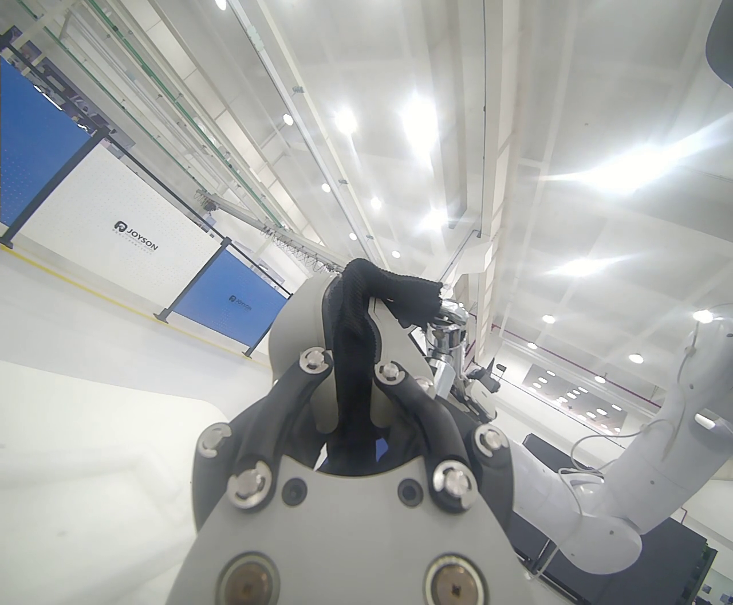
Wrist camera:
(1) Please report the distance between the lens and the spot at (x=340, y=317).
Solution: About 11.5cm.
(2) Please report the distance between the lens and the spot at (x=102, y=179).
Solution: About 215.0cm.
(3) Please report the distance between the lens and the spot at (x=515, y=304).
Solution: About 531.5cm.
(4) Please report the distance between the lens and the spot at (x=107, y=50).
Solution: About 374.0cm.
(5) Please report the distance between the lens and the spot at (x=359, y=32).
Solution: About 290.9cm.
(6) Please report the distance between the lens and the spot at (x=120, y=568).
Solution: About 24.1cm.
